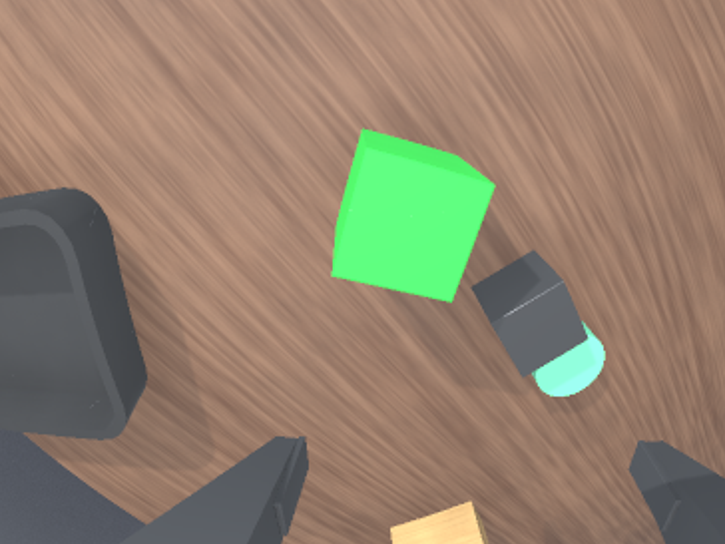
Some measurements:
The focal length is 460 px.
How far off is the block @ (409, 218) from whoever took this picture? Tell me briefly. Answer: 15 cm from the camera.
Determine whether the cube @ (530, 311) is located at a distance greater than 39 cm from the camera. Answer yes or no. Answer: No
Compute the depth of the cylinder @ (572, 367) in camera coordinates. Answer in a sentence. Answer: It's 23 cm away.
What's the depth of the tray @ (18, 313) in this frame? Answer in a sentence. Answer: That's 23 cm.
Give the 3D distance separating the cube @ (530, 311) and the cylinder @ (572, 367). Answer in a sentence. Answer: It's about 7 cm.
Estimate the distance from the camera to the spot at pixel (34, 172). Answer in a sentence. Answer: It's about 20 cm away.
